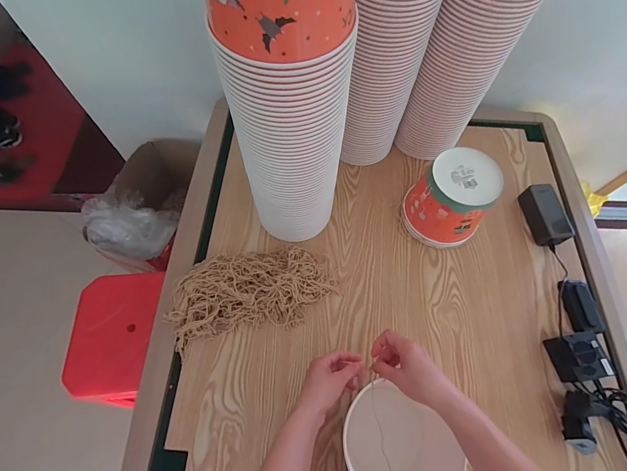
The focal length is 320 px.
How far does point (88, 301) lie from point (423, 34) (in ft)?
3.086

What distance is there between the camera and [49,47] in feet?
2.685

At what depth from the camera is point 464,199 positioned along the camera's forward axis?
578 mm

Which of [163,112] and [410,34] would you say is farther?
[163,112]

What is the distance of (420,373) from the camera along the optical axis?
41.2 centimetres

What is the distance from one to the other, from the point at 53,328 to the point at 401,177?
6.858 feet

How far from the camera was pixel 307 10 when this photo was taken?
0.309 m

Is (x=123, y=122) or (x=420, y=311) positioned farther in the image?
(x=123, y=122)

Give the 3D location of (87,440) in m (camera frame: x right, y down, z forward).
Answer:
(-1.124, 1.018, 1.608)

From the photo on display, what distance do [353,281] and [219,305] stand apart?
10.50 inches

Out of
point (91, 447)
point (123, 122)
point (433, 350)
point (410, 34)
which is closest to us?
point (410, 34)

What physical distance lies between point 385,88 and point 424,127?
0.581ft

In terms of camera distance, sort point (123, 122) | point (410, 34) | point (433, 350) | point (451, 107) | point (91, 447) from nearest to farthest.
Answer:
1. point (410, 34)
2. point (433, 350)
3. point (451, 107)
4. point (123, 122)
5. point (91, 447)

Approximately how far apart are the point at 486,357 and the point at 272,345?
406 millimetres

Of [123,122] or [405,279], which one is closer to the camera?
[405,279]

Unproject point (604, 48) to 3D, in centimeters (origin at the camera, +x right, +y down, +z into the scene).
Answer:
(112.2, -71.8, 124.3)

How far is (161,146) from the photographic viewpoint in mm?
1104

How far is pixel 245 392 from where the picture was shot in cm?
57.9

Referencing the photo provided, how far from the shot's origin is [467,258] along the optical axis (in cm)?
69.3

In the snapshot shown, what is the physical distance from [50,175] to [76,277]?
61.0 centimetres

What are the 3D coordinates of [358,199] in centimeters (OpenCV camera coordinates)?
(10.5, -8.4, 74.9)

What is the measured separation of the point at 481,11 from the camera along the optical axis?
0.506 meters

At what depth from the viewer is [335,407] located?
22.46 inches
